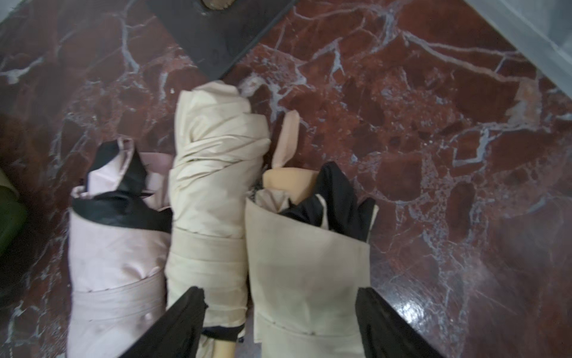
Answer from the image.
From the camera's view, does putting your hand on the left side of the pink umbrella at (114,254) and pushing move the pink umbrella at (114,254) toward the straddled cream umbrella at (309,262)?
Yes.

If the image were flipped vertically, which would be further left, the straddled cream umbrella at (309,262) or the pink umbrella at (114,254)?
The pink umbrella.

